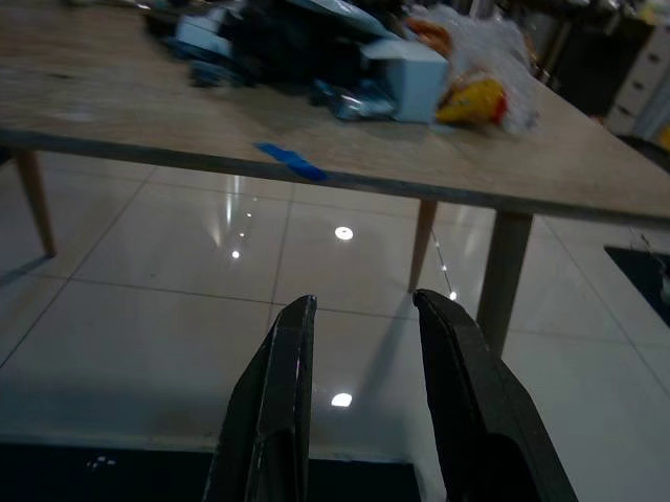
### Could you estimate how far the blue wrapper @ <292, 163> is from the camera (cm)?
In this image, the depth of the blue wrapper @ <292, 163> is roughly 34.8 cm.

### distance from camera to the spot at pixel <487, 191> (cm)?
The depth of the spot at pixel <487, 191> is 36.0 cm.

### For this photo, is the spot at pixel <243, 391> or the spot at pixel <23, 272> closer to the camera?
In the comparison between the spot at pixel <243, 391> and the spot at pixel <23, 272>, the closer to the camera is the spot at pixel <243, 391>.

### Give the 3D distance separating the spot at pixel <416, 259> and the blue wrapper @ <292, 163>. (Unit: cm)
The direct distance between the spot at pixel <416, 259> and the blue wrapper @ <292, 163> works out to 86.1 cm.

